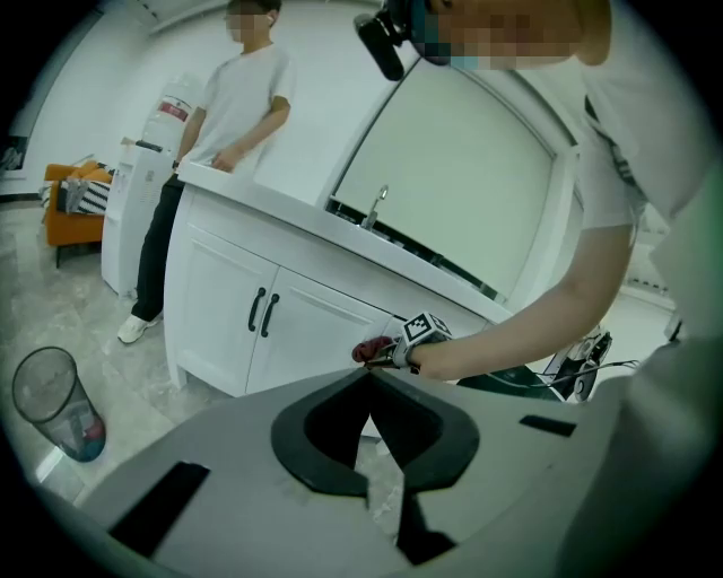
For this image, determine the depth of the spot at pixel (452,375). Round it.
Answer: 25 cm
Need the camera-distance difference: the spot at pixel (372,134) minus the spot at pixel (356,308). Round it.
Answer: 42 cm
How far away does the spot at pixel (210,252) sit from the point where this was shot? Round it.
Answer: 32 cm
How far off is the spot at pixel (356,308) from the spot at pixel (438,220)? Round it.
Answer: 85 cm
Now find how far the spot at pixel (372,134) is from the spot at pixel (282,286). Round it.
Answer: 104 cm
